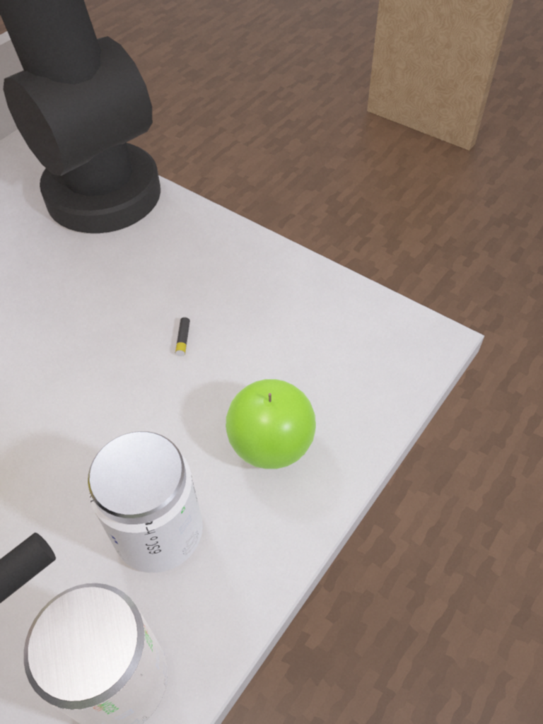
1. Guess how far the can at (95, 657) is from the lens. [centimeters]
The camera is separated from the can at (95, 657) by 40.3 centimeters.
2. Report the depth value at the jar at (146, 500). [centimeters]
The z-distance from the camera to the jar at (146, 500) is 46.4 centimeters.
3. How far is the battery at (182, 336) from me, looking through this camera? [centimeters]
The battery at (182, 336) has a depth from the camera of 67.8 centimeters.
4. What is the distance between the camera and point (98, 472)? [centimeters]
From the viewpoint of this photo, point (98, 472) is 47.8 centimeters away.
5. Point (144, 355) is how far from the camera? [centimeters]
The camera sees point (144, 355) at a depth of 67.7 centimeters.
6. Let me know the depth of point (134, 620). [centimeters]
Point (134, 620) is at a depth of 41.5 centimeters.
